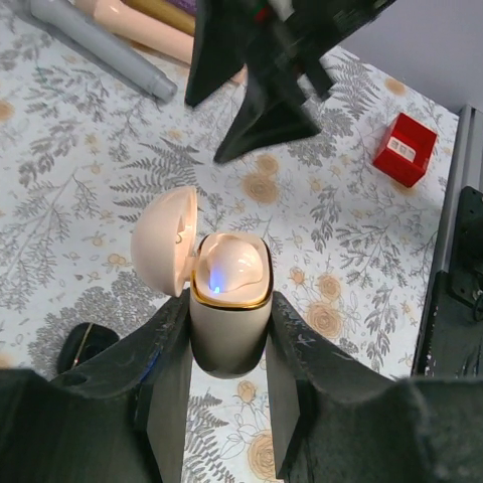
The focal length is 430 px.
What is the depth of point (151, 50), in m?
0.579
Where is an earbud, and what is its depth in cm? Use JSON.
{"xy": [236, 269], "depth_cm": 11.3}
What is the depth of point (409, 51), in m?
0.731
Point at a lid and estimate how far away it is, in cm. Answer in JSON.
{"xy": [165, 228], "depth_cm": 11.3}
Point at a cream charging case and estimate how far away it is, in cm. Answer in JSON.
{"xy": [171, 261], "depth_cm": 11.0}
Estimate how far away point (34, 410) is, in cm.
3.9
